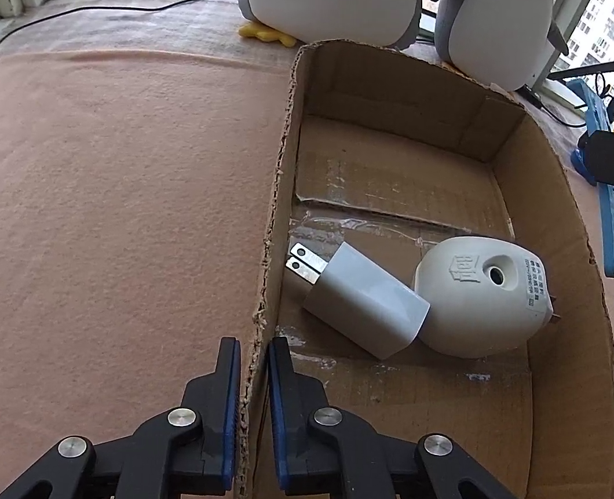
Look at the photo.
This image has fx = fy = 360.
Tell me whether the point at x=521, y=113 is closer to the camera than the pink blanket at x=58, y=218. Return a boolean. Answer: False
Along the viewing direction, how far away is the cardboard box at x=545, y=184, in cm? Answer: The cardboard box at x=545, y=184 sits about 19.0 centimeters away.
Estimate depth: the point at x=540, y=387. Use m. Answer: Estimated at 0.161 meters.
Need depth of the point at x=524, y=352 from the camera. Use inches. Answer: Somewhere near 7.0 inches.
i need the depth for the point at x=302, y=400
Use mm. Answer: Its depth is about 88 millimeters.
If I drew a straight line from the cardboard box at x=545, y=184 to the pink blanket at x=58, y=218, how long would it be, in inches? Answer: Looks like 11.6 inches.
